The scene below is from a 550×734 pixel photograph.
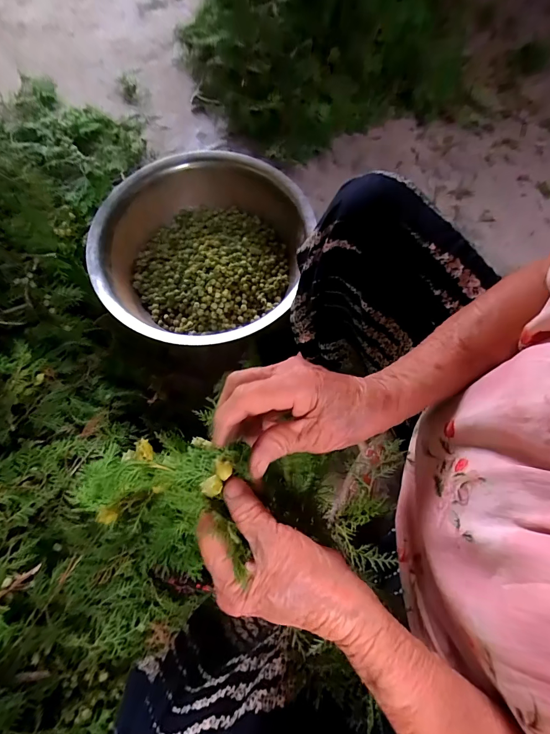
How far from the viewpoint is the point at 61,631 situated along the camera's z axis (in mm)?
553

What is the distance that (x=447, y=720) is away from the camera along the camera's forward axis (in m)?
0.202

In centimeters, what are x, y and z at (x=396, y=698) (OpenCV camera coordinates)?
(7.1, 19.5, 20.9)

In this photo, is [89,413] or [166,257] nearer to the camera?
[89,413]

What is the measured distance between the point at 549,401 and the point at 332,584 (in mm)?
173

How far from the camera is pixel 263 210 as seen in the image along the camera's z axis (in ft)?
2.782

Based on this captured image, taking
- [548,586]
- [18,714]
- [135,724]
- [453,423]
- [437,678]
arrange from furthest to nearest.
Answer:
[18,714]
[135,724]
[453,423]
[437,678]
[548,586]

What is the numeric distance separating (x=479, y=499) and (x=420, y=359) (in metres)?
0.110

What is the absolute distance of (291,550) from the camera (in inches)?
8.79

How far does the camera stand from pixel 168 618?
2.036 feet

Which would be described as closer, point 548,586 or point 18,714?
point 548,586

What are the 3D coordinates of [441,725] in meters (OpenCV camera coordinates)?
(0.094, 0.204, 0.201)

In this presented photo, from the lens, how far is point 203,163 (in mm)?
782

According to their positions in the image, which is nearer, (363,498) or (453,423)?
(453,423)

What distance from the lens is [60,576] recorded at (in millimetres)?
543

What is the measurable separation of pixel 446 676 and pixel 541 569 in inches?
3.76

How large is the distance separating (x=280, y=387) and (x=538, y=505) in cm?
17.1

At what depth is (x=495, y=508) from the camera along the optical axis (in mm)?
230

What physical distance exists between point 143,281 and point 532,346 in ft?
2.440

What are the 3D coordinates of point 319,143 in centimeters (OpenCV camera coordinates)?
(12.2, -60.6, 98.7)

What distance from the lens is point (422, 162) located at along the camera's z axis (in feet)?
3.203

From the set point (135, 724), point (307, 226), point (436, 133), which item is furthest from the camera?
point (436, 133)

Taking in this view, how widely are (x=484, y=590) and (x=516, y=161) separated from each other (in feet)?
3.909
